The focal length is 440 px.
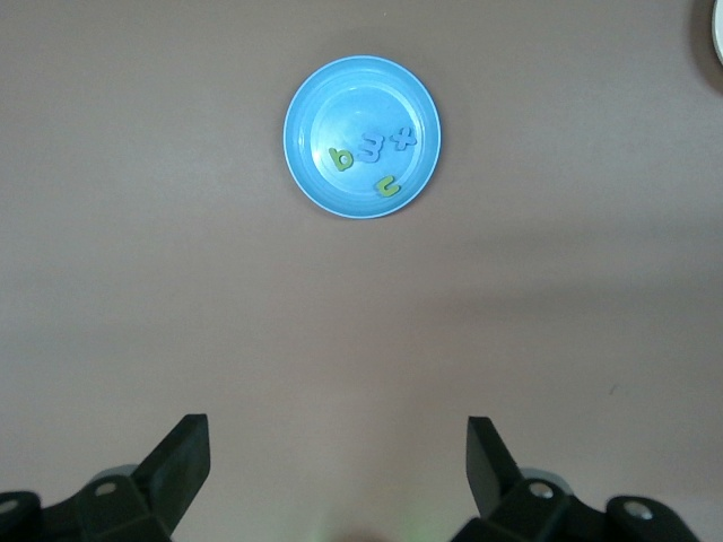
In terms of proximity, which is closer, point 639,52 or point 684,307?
point 639,52

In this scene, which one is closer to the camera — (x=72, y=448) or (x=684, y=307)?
(x=684, y=307)

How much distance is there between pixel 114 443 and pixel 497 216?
2.195 ft

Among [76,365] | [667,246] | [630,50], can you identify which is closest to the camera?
[630,50]

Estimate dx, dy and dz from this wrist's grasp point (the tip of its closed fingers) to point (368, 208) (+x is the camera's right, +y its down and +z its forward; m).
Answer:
(0.015, -0.151, 0.413)

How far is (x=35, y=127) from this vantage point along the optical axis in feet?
1.942

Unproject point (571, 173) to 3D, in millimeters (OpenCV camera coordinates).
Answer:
(272, -135, 575)

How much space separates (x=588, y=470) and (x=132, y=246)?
74.4 centimetres

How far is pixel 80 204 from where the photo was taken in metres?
0.609

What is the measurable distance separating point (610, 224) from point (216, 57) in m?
0.567

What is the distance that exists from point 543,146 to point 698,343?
1.172ft

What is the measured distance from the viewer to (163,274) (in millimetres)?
623

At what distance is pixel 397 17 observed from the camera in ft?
1.799

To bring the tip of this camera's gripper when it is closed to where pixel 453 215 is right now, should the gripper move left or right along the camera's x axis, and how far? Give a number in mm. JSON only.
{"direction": "right", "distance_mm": 129}

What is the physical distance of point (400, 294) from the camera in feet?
2.014

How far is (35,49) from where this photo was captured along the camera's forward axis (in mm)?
574

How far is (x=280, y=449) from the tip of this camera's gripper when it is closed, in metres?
0.556

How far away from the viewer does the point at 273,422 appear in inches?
25.95

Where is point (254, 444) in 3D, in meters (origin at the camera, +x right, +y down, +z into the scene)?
(-0.169, 0.258, 0.667)

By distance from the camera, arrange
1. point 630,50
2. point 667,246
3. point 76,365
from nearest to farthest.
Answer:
1. point 630,50
2. point 667,246
3. point 76,365

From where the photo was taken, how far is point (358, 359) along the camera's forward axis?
63.4cm

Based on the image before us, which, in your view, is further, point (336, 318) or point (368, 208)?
point (336, 318)

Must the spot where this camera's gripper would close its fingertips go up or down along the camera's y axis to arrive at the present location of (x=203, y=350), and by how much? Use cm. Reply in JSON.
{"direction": "down", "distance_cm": 4.8}

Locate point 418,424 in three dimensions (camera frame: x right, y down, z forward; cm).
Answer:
(7.9, 22.0, 64.9)

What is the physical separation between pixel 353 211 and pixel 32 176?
1.483 ft

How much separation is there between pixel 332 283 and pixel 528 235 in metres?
0.275

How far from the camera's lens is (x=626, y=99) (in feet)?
1.821
